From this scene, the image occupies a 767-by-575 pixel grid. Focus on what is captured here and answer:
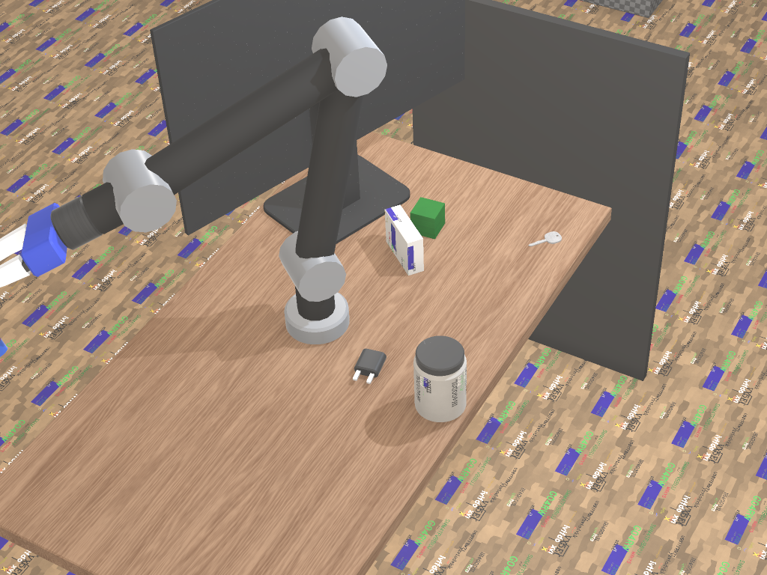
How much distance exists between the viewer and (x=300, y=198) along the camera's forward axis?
2.445 m

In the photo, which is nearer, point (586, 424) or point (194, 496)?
point (194, 496)

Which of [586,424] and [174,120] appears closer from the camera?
[174,120]

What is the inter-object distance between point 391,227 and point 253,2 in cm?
45.2

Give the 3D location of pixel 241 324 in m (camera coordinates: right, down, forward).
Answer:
(-0.226, 0.059, 2.235)

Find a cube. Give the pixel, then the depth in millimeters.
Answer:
(428, 217), 2342 millimeters

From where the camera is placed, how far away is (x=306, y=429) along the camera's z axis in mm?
2068

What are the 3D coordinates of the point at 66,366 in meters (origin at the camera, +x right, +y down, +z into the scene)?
(-0.715, 0.178, 3.158)

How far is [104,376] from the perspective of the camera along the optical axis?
2.162 meters

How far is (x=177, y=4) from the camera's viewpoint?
14.003ft

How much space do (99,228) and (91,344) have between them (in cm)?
139.3

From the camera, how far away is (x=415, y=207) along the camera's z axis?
2.363 meters

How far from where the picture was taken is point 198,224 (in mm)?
2230

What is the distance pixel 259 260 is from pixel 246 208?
1.217 meters

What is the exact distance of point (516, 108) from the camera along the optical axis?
2763 millimetres

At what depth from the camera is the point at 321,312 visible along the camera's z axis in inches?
85.65

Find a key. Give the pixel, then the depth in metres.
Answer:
(549, 238), 2.356 metres

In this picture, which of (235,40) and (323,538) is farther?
(235,40)

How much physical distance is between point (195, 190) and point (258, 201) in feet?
4.512
